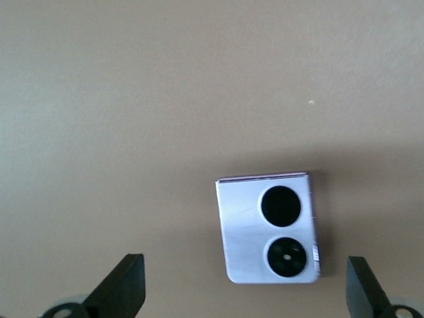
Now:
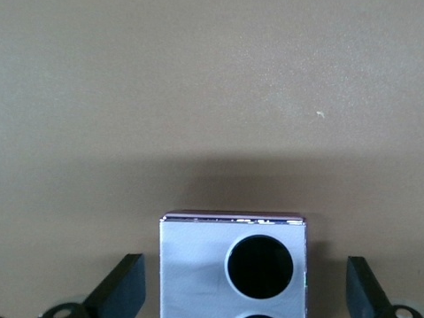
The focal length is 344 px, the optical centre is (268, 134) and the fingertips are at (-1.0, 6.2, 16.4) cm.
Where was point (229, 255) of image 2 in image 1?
[261, 200]
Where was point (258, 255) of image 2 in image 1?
[279, 199]
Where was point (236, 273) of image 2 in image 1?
[266, 211]
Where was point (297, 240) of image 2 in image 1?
[303, 186]
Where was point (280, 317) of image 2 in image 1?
[297, 238]
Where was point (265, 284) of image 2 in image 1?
[286, 217]
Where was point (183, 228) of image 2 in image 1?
[231, 186]
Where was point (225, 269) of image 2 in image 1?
[259, 210]
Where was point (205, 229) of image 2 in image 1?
[244, 185]
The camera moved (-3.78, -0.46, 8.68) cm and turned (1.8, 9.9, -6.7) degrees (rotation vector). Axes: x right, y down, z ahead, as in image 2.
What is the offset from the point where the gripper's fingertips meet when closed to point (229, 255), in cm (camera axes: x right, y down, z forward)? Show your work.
Match in image 1: (261, 200)
Lens distortion: small
Without the rotation = (261, 200) rotated by (-1.8, -9.9, 6.7) degrees = (192, 208)
Parallax in y = 208 - 255 = -47 px
Pixels from centre = 208 - 134 = 74 px
Depth = (focal length · move down - pixels from centre · move ahead) / parallax = (344 · (-0.46) - 74 · 8.68) / (-47) = (-158.24 - 642.32) / (-47) = -800.56 / (-47) = 17.0 cm
Right of the camera = (x - centre x) · depth / focal length = (229 - 268) · 17.0 / 344 = -1.9 cm
Down from the camera = (y - centre y) · depth / focal length = (255 - 134) · 17.0 / 344 = 6.0 cm
From the fingertips = (right, down, depth) - fingertips = (-1.9, 6.0, 17.0) - (-1.0, 6.2, 16.4) = (-0.9, -0.2, 0.6) cm
Would the fingertips close on that exact spot? maybe
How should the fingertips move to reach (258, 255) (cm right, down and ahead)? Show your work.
Match in image 1: (279, 199)
Lens distortion: small
Without the rotation = (279, 199) rotated by (-1.8, -9.9, 6.7) degrees = (211, 208)
Parallax in x = 211 - 258 = -47 px
Pixels from centre = 211 - 268 = -57 px
Depth = (focal length · move right - pixels from centre · move ahead) / parallax = (344 · (-3.78) - (-57) · 8.68) / (-47) = (-1300.32 - (-494.76)) / (-47) = -805.56 / (-47) = 17.1 cm
Right of the camera = (x - centre x) · depth / focal length = (258 - 268) · 17.1 / 344 = -0.5 cm
Down from the camera = (y - centre y) · depth / focal length = (255 - 134) · 17.1 / 344 = 6.0 cm
From the fingertips = (right, down, depth) - fingertips = (-0.5, 6.0, 17.1) - (-1.0, 6.2, 16.4) = (0.5, -0.2, 0.7) cm
Would the fingertips close on that exact spot? maybe
